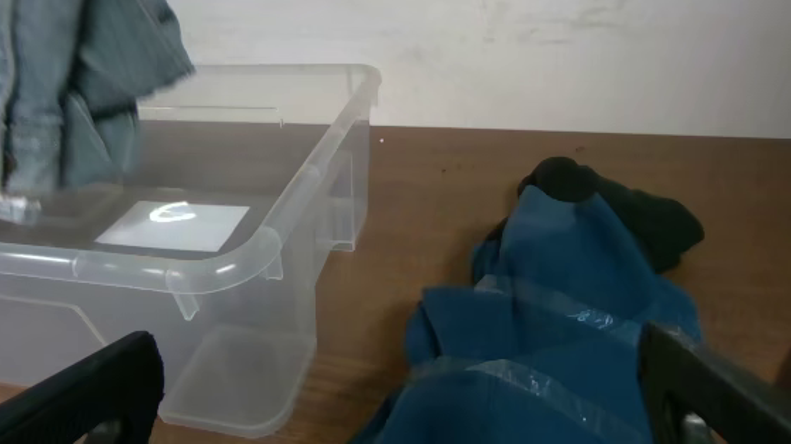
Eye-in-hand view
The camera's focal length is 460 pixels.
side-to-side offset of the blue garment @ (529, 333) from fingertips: 7.4 centimeters right
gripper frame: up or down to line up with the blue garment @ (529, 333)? Down
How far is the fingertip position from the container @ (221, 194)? Approximately 42.3 centimeters
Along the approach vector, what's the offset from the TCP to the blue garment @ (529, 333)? Approximately 10.5 centimeters
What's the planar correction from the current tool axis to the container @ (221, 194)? 16.9 centimeters left, 13.6 centimeters down
